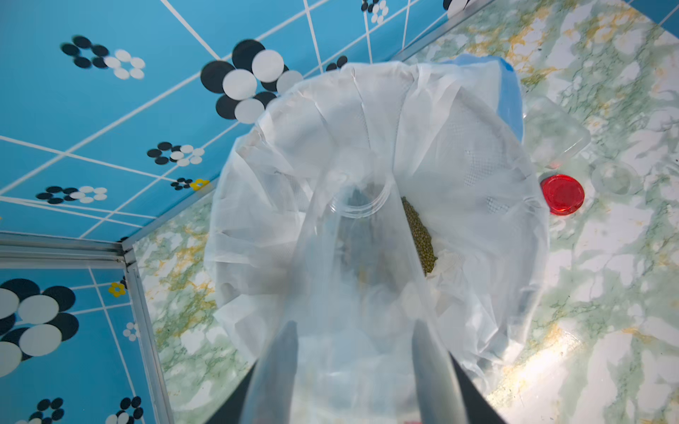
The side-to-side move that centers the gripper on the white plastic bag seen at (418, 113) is 2.4in right.
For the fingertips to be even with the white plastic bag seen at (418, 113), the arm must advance 6.5in.
